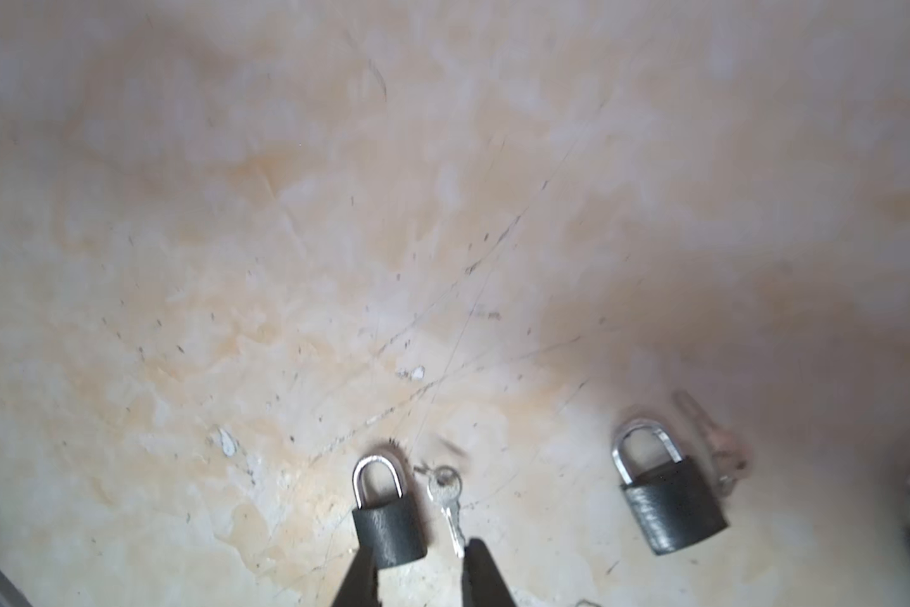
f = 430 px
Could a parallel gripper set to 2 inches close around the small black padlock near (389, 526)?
Yes
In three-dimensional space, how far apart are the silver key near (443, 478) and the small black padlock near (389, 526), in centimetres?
3.4 centimetres
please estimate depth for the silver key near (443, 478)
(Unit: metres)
0.212 metres
